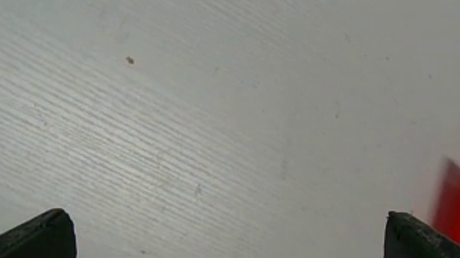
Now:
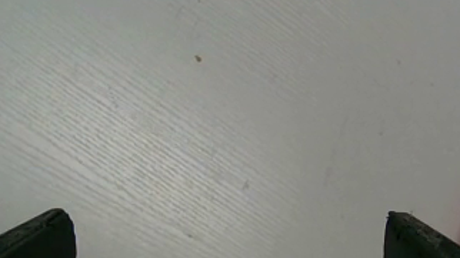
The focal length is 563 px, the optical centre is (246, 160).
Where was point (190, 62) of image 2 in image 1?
[122, 65]
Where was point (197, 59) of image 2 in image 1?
[129, 61]
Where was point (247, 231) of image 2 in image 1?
[205, 238]
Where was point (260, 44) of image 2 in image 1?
[197, 36]
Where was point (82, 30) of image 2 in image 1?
out of view
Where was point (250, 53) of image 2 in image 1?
[187, 47]
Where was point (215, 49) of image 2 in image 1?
[147, 47]
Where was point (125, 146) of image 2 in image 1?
[59, 165]
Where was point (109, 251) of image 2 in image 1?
out of view
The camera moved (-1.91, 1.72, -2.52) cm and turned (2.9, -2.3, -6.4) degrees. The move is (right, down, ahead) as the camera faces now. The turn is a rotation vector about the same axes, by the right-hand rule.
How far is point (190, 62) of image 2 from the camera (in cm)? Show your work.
In image 1: (122, 65)
Lens distortion: small
With the camera's turn undone = (122, 65) rotated by (-2.9, 2.3, 6.4) degrees = (156, 83)
Disparity in x = 156 - 190 = -34 px
Pixels from centre = 156 - 246 = -90 px
Depth = (focal length * move right - pixels from centre * move ahead) / disparity = (563 * (-1.91) - (-90) * (-2.52)) / (-34) = (-1075.33 - 226.8) / (-34) = -1302.13 / (-34) = 38.3 cm
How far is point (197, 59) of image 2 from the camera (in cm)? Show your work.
In image 1: (129, 61)
Lens distortion: small
With the camera's turn undone = (129, 61) rotated by (-2.9, 2.3, 6.4) degrees = (163, 80)
Disparity in x = 163 - 197 = -34 px
Pixels from centre = 163 - 246 = -83 px
Depth = (focal length * move right - pixels from centre * move ahead) / disparity = (563 * (-1.91) - (-83) * (-2.52)) / (-34) = (-1075.33 - 209.16) / (-34) = -1284.49 / (-34) = 37.8 cm
